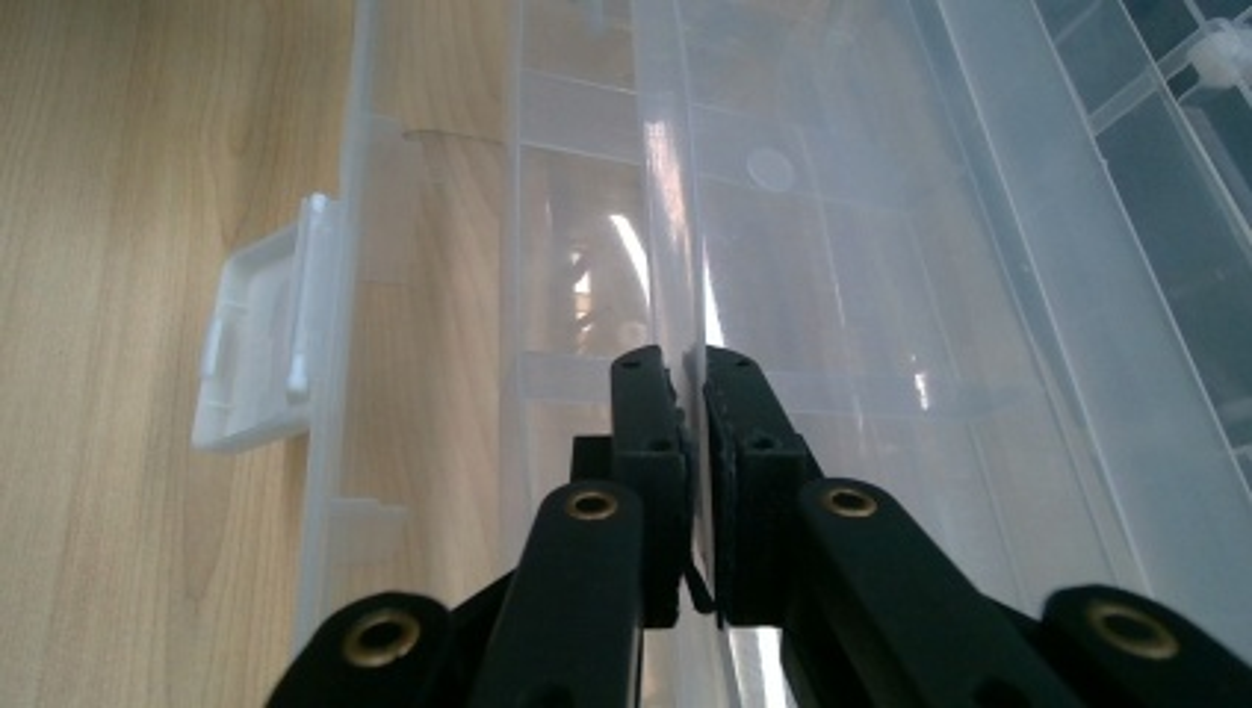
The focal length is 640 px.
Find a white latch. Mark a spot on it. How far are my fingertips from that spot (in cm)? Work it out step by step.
Where the fingertips would meet: pixel (675, 391), depth: about 11.2 cm
White latch: pixel (267, 325), depth: about 19.8 cm
Ahead = object depth - fingertip depth = 19.8 - 11.2 = 8.6 cm
Right of the fingertips: about -11.9 cm
Down from the fingertips: about -1.5 cm
Distance = sqrt(ahead^2 + right^2 + down^2) = sqrt(8.6^2 + (-11.9)^2 + (-1.5)^2) = 14.8 cm
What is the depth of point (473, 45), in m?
0.363
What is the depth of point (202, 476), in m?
0.231
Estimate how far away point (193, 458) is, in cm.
23.2
